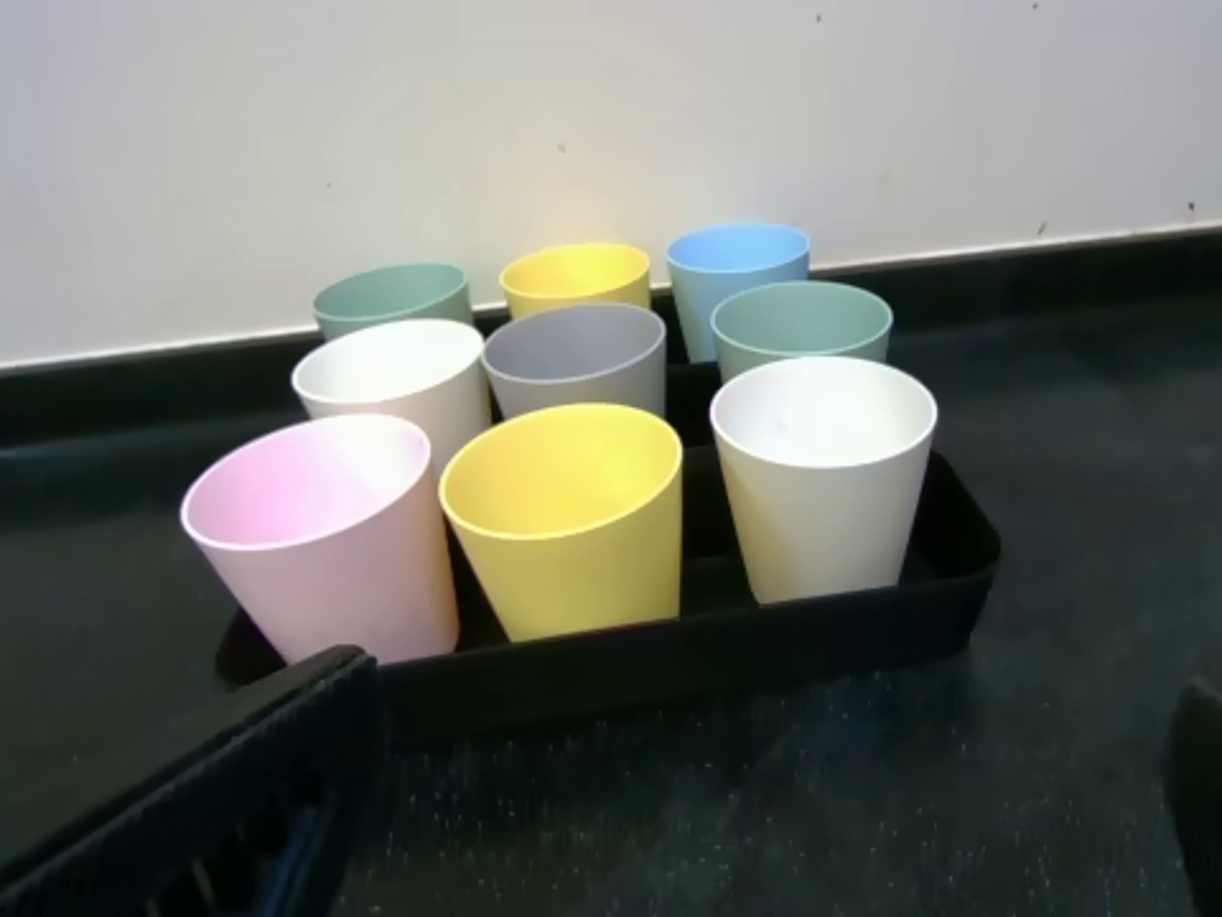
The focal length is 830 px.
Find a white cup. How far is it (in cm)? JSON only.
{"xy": [823, 480], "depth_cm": 25.0}
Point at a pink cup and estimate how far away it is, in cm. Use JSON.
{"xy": [324, 541], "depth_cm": 23.2}
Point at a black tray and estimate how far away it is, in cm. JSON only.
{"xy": [701, 648], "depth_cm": 26.6}
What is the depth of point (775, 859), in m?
0.235
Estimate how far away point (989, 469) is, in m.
0.396
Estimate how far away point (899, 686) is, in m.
0.286
